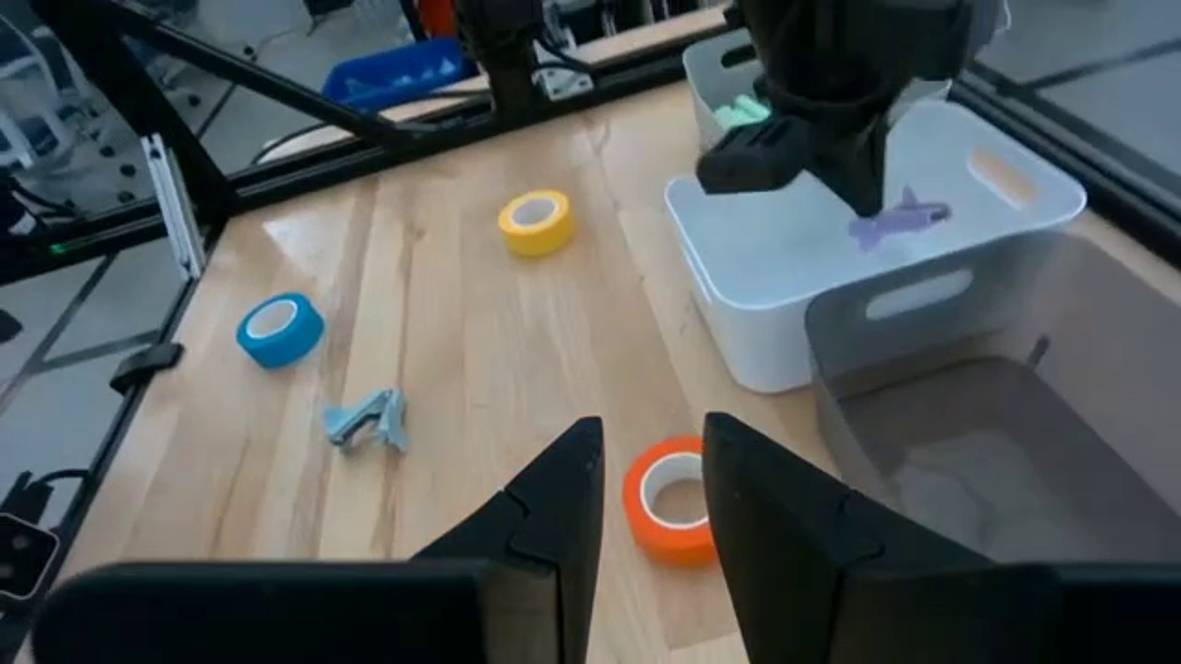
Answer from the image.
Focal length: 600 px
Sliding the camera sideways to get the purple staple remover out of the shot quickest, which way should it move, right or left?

left

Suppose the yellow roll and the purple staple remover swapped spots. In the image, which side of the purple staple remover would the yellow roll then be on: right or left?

right

